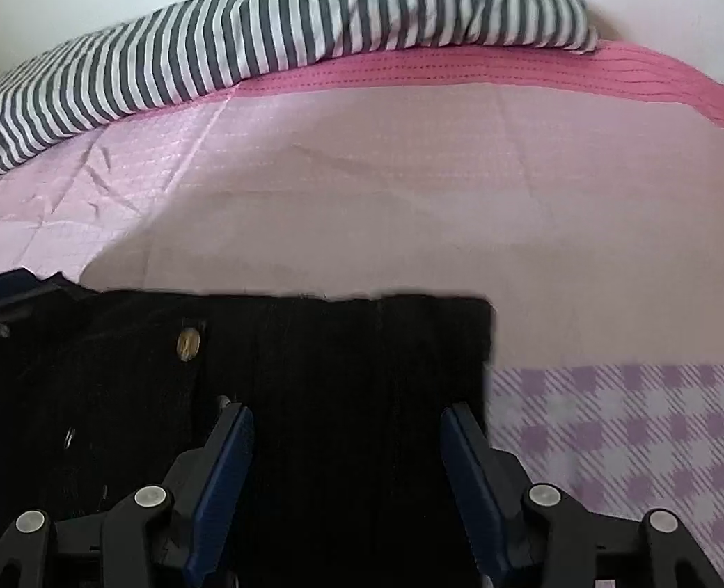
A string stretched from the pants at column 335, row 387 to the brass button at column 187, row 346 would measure 2.2 inches.
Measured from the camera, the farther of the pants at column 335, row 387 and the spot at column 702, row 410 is the spot at column 702, row 410.
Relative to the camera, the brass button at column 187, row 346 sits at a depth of 5.6 inches.
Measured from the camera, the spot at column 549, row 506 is 2.8 inches away.
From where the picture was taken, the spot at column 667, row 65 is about 12.6 inches away.
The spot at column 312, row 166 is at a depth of 10.7 inches.
